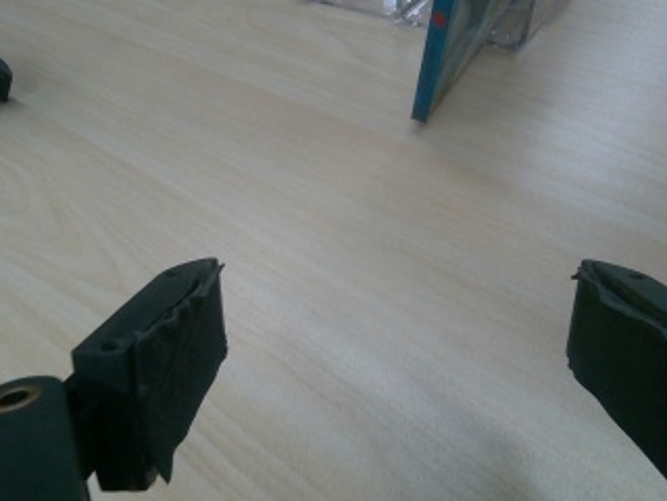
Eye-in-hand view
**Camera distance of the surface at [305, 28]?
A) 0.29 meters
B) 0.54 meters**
A)

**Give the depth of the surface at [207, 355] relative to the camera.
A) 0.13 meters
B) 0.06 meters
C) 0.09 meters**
C)

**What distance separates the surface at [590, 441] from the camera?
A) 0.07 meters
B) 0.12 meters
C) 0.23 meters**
B)

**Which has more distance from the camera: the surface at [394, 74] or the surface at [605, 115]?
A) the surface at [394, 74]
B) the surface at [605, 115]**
A)

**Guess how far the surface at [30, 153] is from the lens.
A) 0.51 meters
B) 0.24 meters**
B)

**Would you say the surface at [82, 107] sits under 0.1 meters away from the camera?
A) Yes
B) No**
B)

